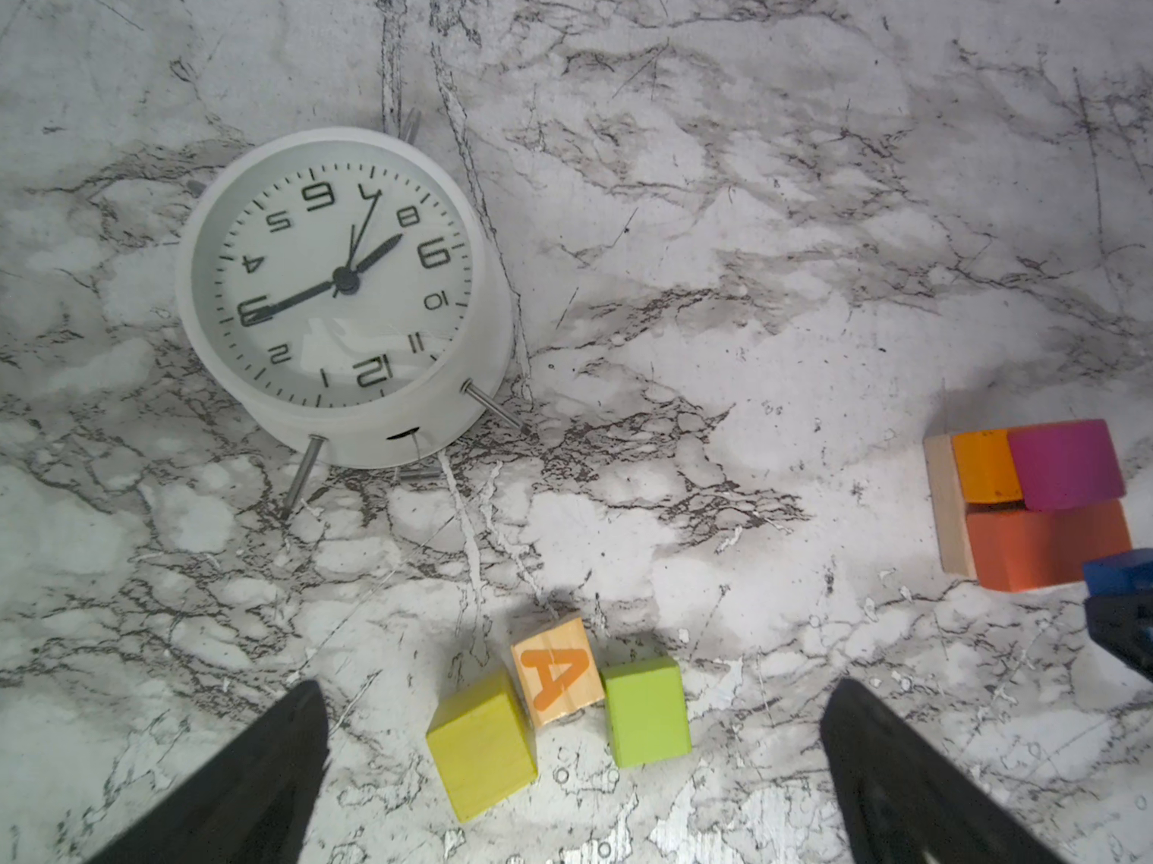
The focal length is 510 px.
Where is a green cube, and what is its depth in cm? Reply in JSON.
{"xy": [647, 711], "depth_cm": 19.7}
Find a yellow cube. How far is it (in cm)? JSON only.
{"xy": [481, 749], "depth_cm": 17.5}
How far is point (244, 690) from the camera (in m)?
0.20
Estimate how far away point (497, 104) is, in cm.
24.6
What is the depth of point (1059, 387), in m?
0.26
